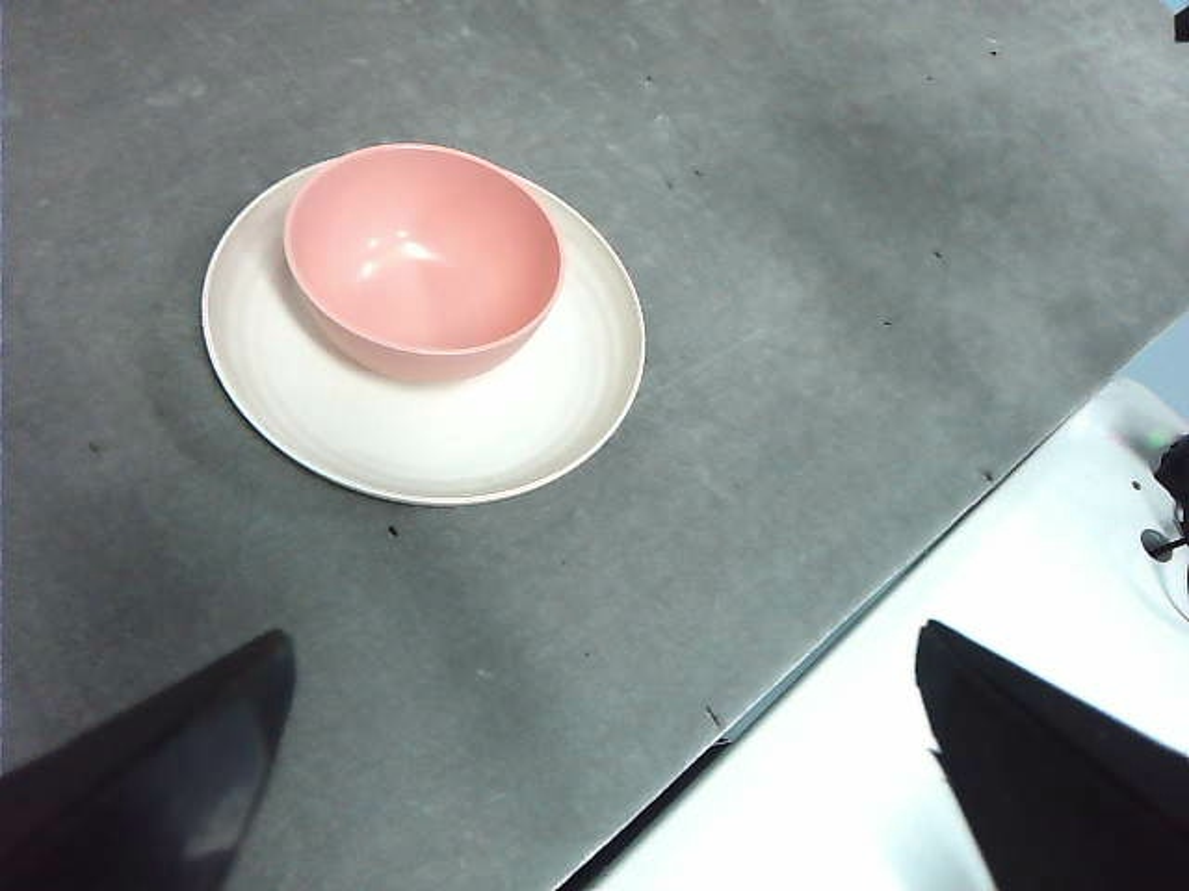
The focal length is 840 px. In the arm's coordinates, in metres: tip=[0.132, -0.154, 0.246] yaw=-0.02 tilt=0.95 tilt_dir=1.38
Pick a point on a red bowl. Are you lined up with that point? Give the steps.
Red bowl: at (422, 257)
Where the gripper would land, going straight down: (466, 858)
Gap right in the picture ≈ -0.047 m
Gap up in the picture ≈ 0.272 m
Picture right, in the arm's axes = (cos(yaw), sin(yaw)) = (cos(-0.02), sin(-0.02)) = (1.000, -0.020)
Picture up, in the arm's axes = (-sin(yaw), cos(yaw)) = (0.020, 1.000)
Move = gap right × picture right + gap up × picture up = -0.047 × (1.000, -0.020) + 0.272 × (0.020, 1.000) = (-0.042, 0.273) m
Goal = tip + move = (0.132, -0.154) + (-0.042, 0.273) = (0.090, 0.119) m
Distance to move = √((-0.042)² + 0.273²) = 0.276 m
Lined up (within 0.02 m)? 0.276 ≥ 0.02, so no
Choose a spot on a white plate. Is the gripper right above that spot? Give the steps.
White plate: at (504, 437)
Where the gripper would land, going straight down: (466, 858)
Gap right in the picture ≈ 0.001 m
Gap up in the picture ≈ 0.177 m
Picture right, in the arm's axes = (cos(yaw), sin(yaw)) = (cos(-0.02), sin(-0.02)) = (1.000, -0.020)
Picture up, in the arm's axes = (-sin(yaw), cos(yaw)) = (0.020, 1.000)
Move = gap right × picture right + gap up × picture up = 0.001 × (1.000, -0.020) + 0.177 × (0.020, 1.000) = (0.005, 0.177) m
Goal = tip + move = (0.132, -0.154) + (0.005, 0.177) = (0.137, 0.023) m
Distance to move = √(0.005² + 0.177²) = 0.177 m
Lined up (within 0.02 m)? 0.177 ≥ 0.02, so no
